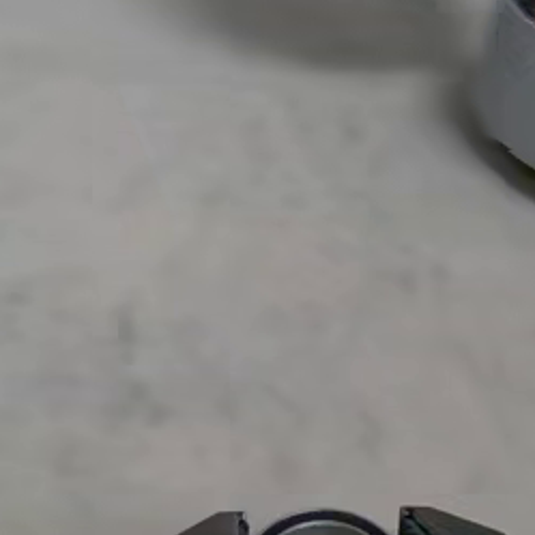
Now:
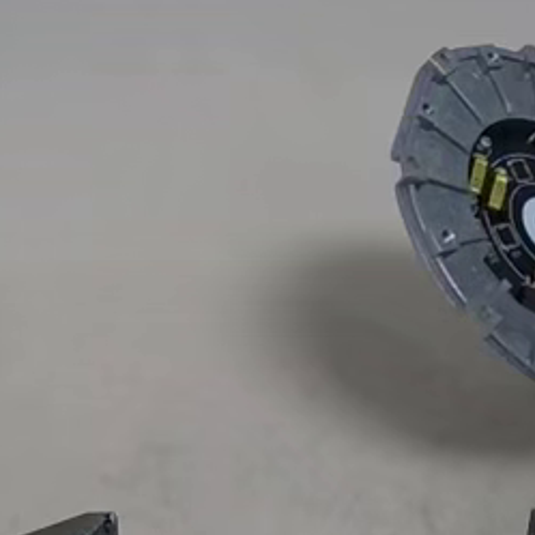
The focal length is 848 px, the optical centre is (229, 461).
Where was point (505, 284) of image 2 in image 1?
out of view
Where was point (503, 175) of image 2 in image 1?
out of view
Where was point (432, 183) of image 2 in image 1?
out of view
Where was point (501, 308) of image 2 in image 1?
out of view
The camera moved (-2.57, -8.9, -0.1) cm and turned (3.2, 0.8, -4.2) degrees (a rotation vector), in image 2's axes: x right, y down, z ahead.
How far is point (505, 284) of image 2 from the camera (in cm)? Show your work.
Match in image 1: out of view, so can't triangulate
Estimated depth: about 16.9 cm
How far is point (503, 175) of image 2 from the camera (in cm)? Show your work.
Match in image 1: out of view, so can't triangulate
Estimated depth: about 18.7 cm
